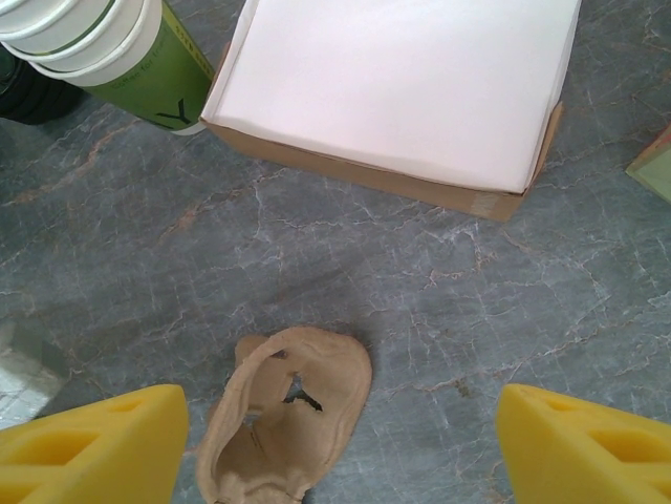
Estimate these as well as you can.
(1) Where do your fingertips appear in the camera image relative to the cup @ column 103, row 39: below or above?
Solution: below
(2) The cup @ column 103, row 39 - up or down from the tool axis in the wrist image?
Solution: up
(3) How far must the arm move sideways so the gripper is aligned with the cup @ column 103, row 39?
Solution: 124 mm left
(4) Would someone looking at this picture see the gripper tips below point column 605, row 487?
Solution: no
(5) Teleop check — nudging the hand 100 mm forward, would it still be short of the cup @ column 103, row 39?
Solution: yes
